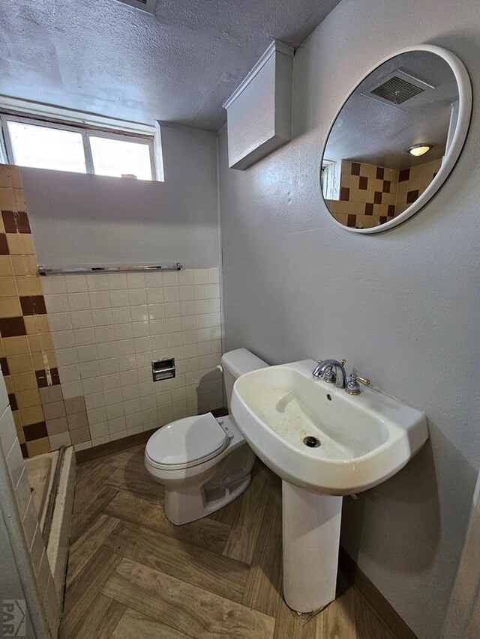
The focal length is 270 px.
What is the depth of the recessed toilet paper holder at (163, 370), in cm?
190.8
